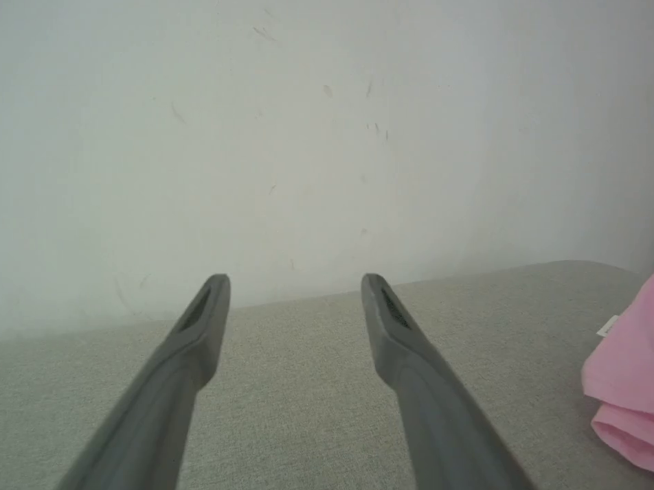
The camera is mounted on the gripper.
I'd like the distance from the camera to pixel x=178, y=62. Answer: About 15.8 in.
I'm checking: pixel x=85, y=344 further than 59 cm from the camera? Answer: No.
